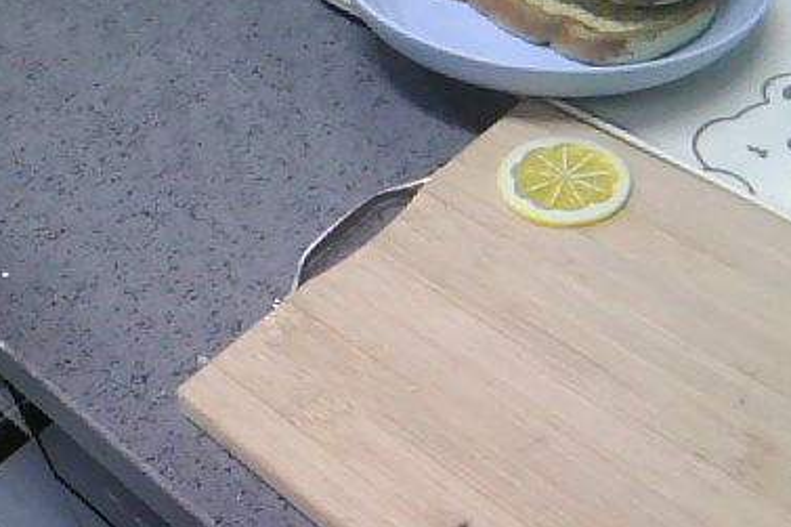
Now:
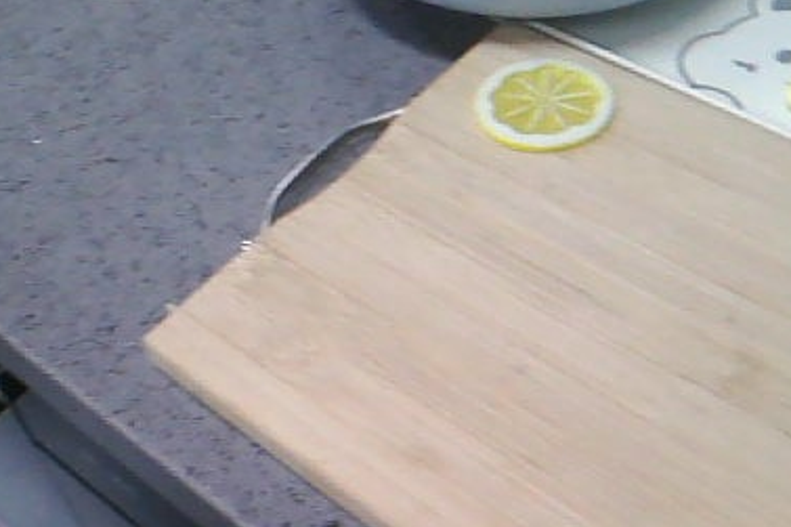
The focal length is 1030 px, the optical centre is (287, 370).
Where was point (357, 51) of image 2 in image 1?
[386, 117]
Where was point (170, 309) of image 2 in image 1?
[203, 362]
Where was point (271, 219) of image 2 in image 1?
[301, 279]
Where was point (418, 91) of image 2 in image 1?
[443, 161]
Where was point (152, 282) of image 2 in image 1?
[184, 334]
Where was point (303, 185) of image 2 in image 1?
[330, 248]
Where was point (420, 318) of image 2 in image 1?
[442, 384]
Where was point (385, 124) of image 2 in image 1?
[411, 192]
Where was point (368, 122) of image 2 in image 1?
[394, 189]
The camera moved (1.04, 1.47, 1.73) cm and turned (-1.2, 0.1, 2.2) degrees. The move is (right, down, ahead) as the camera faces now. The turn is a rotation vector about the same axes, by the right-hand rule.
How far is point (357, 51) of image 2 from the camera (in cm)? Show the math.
Same point in image 1: (386, 117)
Lens distortion: small
Without the rotation = (386, 117) rotated by (1.2, -0.1, -2.2) degrees = (374, 90)
Shift in y = 90 - 51 = 39 px
Pixels from centre = 90 - 370 = -280 px
Depth = (focal length × move down - pixels from centre × move ahead) / shift = (1030 × 1.47 - (-280) × 1.73) / 39 = (1514.1 - (-484.4)) / 39 = 1998.5 / 39 = 51.2 cm
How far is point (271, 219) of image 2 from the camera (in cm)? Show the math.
Same point in image 1: (301, 279)
Lens distortion: small
Without the rotation = (301, 279) rotated by (1.2, -0.1, -2.2) degrees = (295, 257)
Shift in y = 257 - 219 = 38 px
Pixels from centre = 257 - 370 = -113 px
Depth = (focal length × move down - pixels from centre × move ahead) / shift = (1030 × 1.47 - (-113) × 1.73) / 38 = (1514.1 - (-195.49)) / 38 = 1709.59 / 38 = 45.0 cm
